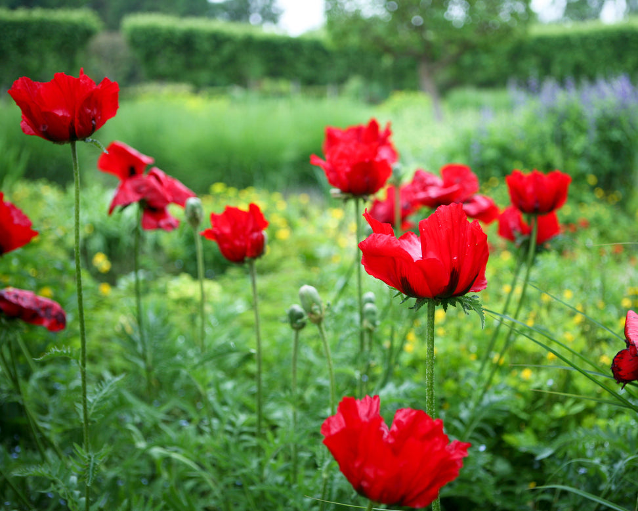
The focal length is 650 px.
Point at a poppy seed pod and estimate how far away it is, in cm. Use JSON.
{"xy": [312, 303], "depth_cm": 71.4}
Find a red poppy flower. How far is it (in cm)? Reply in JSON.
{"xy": [392, 452], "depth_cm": 50.4}
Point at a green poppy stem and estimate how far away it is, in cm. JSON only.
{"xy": [138, 305], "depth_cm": 94.6}
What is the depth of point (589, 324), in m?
1.33
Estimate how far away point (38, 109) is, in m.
0.67
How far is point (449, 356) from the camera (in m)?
1.21
